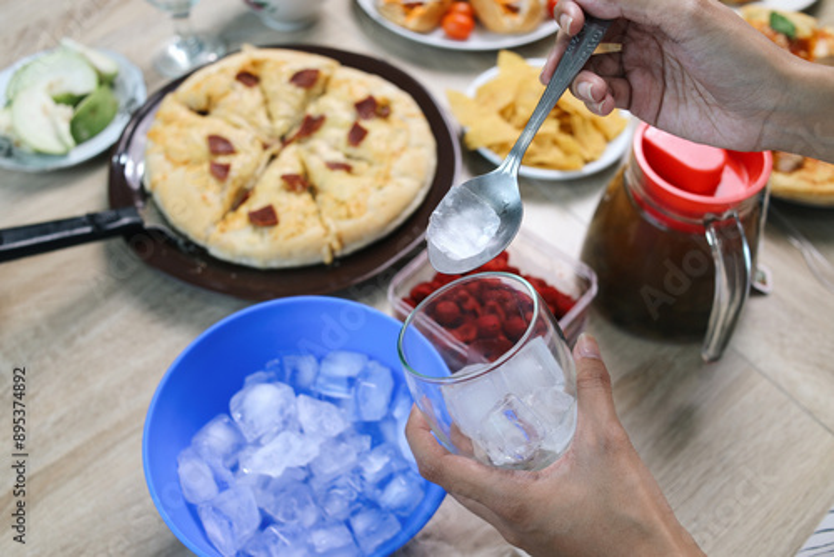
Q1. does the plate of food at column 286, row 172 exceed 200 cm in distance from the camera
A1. No

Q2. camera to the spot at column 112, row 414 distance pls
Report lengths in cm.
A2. 83.4 cm from the camera.

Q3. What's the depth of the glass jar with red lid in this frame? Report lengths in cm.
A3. 77.1 cm from the camera.

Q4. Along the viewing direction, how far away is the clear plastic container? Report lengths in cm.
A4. It's about 86.3 cm away.

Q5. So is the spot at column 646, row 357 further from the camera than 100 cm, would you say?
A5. No

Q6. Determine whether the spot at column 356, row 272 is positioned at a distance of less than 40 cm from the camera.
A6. No

